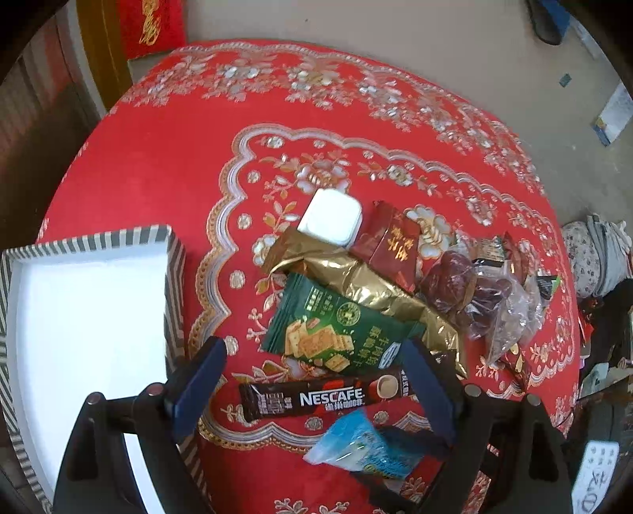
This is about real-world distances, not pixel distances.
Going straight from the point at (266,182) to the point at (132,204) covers 4.7 in.
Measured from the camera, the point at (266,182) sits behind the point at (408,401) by 1.2 in.
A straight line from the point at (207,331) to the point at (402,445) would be 5.8 in long.
